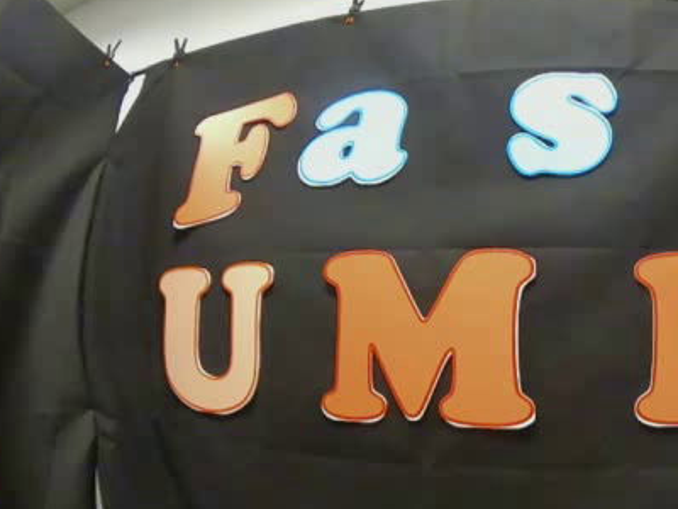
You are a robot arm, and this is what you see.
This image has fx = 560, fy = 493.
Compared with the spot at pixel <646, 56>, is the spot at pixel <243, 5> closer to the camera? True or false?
False
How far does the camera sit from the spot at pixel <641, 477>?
68.3 centimeters
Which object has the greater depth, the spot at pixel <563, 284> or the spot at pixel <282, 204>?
The spot at pixel <282, 204>
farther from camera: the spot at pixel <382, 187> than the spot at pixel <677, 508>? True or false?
True
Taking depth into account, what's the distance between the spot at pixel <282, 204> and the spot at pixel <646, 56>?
79.2 centimeters
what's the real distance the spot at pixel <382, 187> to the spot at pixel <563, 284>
39.8 centimeters
